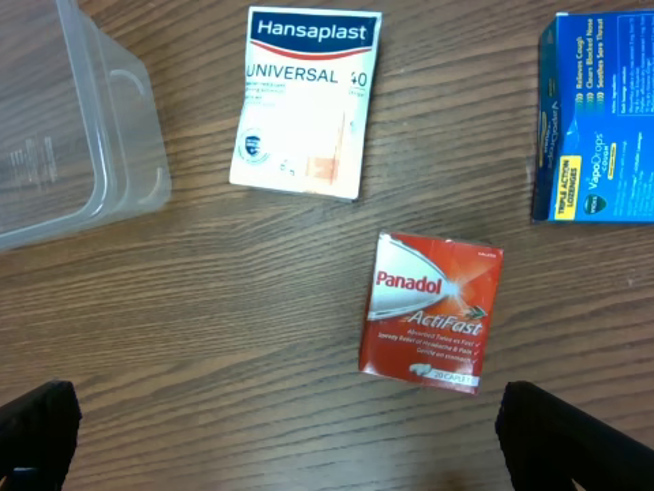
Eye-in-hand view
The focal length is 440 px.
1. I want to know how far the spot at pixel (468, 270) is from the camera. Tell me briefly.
The spot at pixel (468, 270) sits about 25.6 cm away.
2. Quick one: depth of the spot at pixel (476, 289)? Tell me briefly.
Approximately 25.5 cm.
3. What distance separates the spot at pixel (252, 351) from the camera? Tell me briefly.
Around 31.0 cm.
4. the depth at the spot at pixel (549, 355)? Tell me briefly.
The spot at pixel (549, 355) sits about 28.9 cm away.
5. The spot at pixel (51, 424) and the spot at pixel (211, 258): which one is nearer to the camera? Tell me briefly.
I'd say the spot at pixel (51, 424).
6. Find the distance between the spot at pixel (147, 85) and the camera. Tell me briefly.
I'd say 29.4 cm.
